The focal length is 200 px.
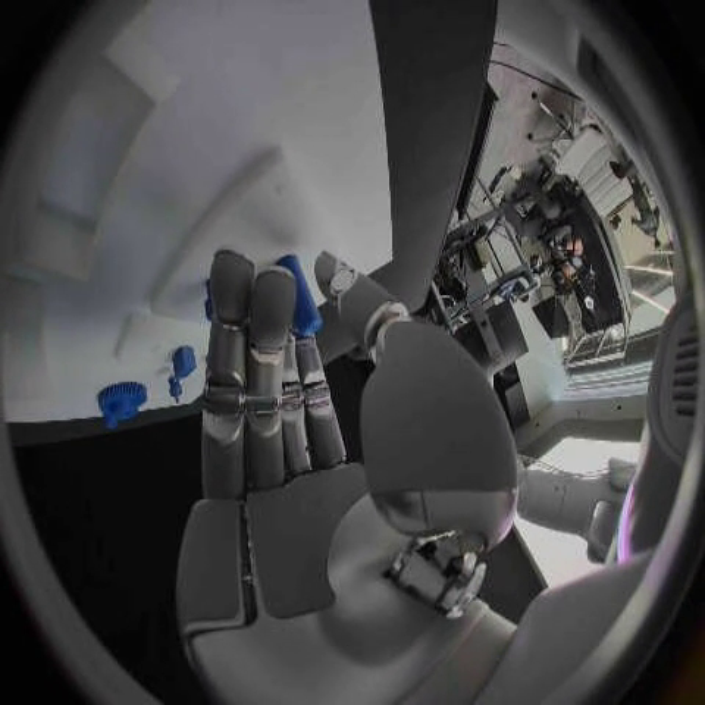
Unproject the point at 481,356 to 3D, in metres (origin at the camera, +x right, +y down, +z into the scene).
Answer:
(0.762, 0.018, 0.974)

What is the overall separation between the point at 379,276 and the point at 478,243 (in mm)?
1131

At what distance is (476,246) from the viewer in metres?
0.97

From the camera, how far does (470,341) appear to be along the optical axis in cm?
100.7

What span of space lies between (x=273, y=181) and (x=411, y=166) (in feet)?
0.31

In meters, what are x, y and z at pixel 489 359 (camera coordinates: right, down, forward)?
(0.812, 0.031, 0.952)

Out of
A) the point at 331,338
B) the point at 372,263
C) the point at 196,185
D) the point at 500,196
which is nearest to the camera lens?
the point at 196,185

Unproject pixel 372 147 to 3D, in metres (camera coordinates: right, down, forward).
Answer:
(0.014, -0.092, 0.088)

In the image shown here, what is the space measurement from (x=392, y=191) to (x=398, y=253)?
0.310ft

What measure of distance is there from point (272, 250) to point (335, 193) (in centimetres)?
5.1

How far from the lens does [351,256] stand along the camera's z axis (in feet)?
0.59

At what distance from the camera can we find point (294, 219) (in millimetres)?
109

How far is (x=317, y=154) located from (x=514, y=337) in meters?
1.31

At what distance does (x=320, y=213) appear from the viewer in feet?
0.38

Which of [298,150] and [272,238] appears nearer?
[298,150]

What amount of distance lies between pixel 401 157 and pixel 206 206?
11.5 centimetres

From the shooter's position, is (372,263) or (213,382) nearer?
(213,382)

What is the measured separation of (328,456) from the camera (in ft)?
0.36

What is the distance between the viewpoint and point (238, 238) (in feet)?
0.32

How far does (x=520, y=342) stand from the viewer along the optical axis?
0.90 metres

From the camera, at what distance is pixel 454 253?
3.480 ft

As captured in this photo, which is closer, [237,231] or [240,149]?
[240,149]

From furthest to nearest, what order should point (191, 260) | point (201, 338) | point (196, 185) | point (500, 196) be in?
point (500, 196), point (201, 338), point (191, 260), point (196, 185)
